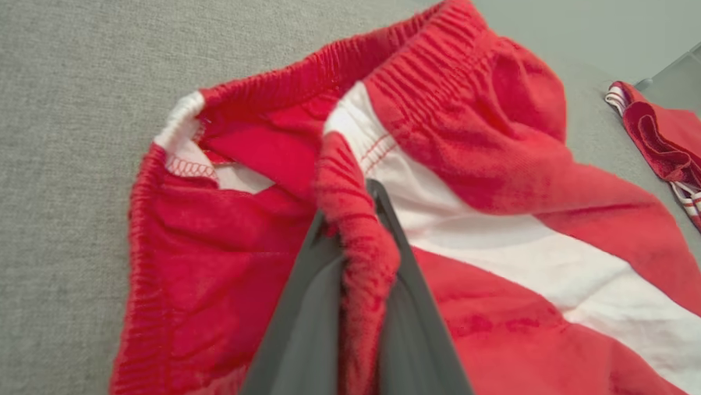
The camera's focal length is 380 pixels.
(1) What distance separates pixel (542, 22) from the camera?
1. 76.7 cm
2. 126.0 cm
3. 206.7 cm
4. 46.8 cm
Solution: 1.
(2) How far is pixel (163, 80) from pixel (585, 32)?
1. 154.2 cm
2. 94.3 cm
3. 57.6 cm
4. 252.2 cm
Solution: 2.
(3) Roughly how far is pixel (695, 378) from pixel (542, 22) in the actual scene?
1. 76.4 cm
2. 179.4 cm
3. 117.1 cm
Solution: 1.
